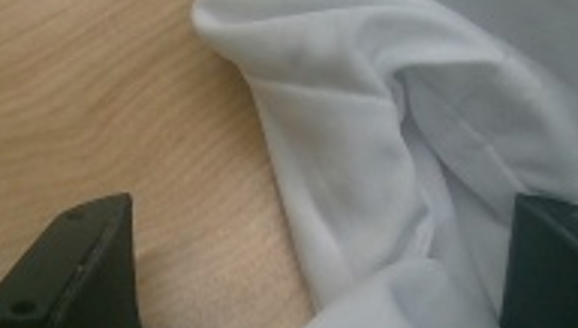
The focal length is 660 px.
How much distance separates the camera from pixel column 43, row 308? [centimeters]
Maybe 6.5 cm.

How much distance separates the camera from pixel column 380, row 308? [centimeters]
Maybe 9.1 cm.

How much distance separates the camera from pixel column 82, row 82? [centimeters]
Maybe 12.5 cm.

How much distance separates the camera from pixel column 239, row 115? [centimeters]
Maybe 12.2 cm.

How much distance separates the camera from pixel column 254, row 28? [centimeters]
Maybe 10.4 cm.

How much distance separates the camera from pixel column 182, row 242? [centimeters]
Maybe 11.1 cm.

